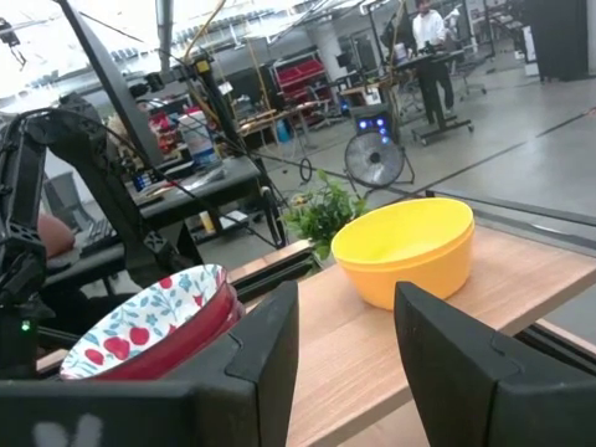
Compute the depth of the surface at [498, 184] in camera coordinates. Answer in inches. Around 112in.
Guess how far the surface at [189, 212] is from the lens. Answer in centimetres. Around 118cm.
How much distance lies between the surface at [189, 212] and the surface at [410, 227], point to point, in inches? Around 36in.
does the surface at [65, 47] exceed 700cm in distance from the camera No.
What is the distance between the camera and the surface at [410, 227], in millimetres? Around 375mm.
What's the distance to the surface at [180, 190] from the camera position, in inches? Around 51in.
